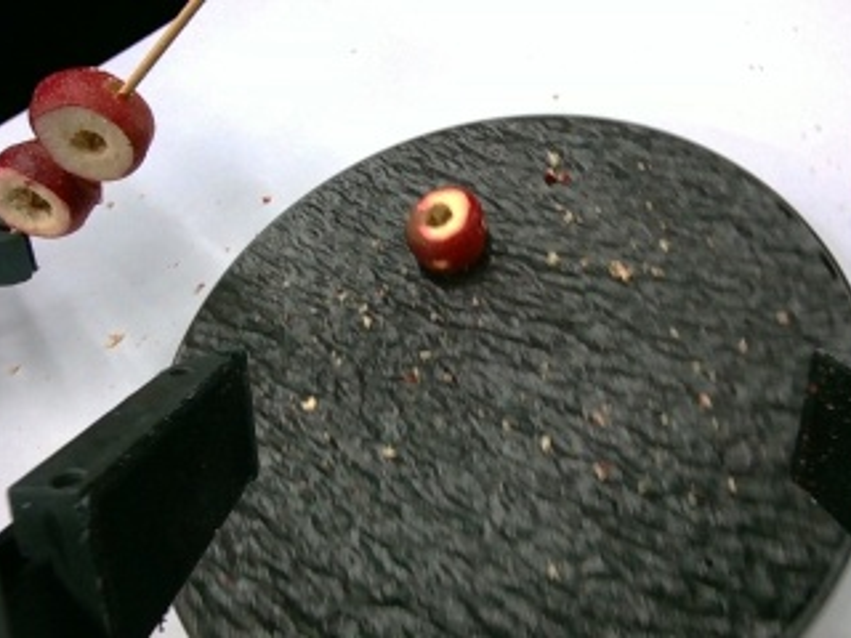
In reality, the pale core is 2.7 cm wide.
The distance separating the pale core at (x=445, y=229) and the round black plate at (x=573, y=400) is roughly 7.1 cm.
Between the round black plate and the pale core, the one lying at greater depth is the pale core.
